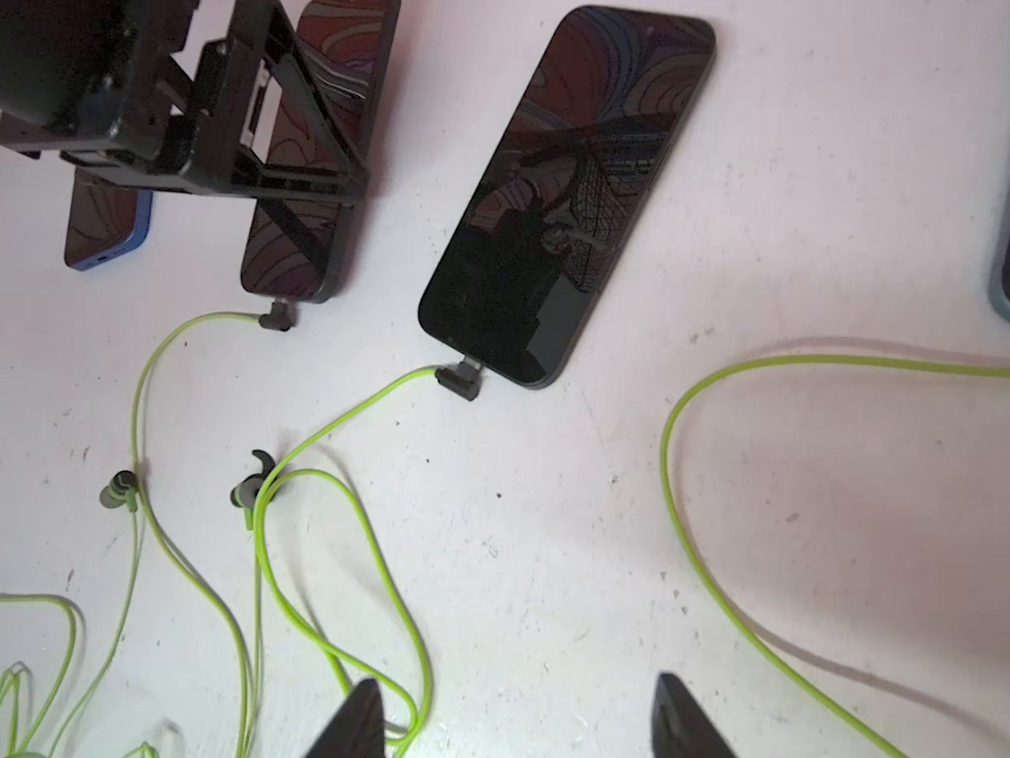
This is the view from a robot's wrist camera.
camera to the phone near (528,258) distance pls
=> 22.6 cm.
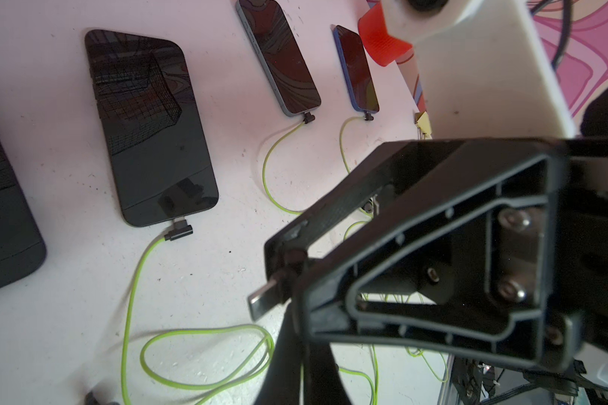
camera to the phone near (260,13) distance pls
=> 31.8 cm.
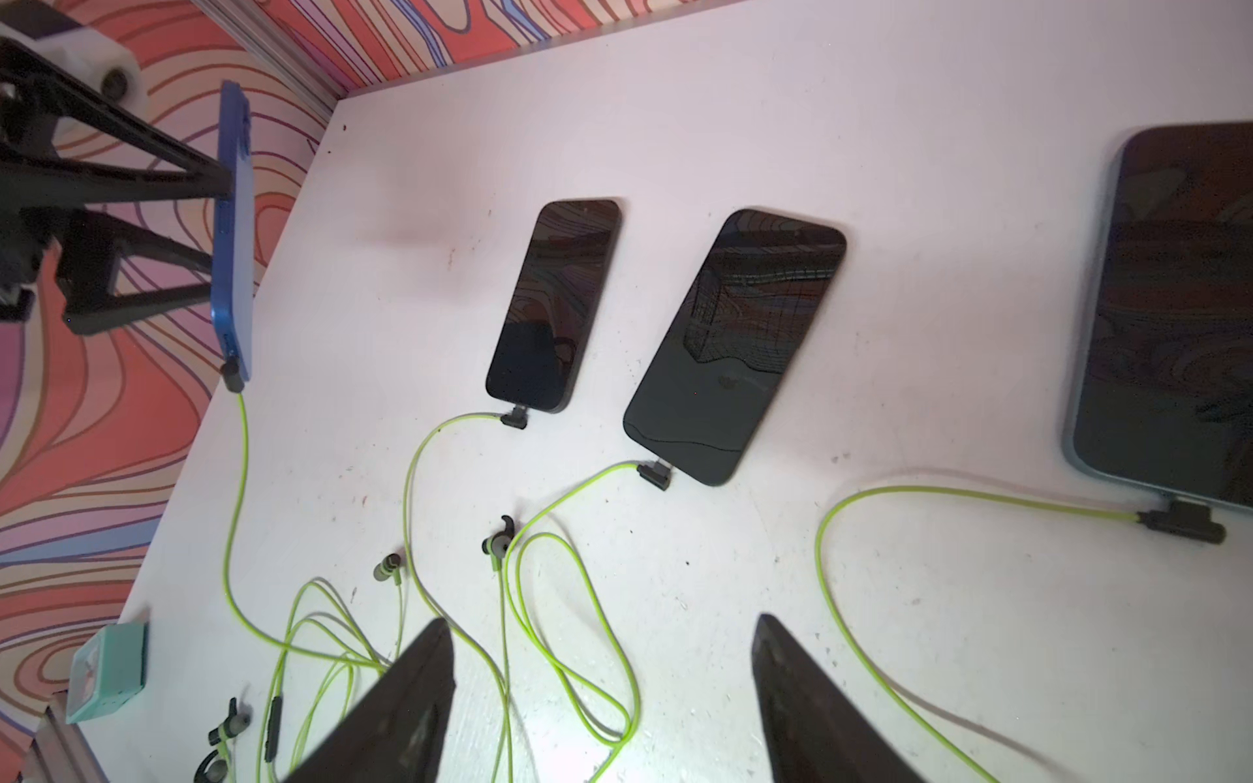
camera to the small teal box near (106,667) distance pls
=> 39.2 cm.
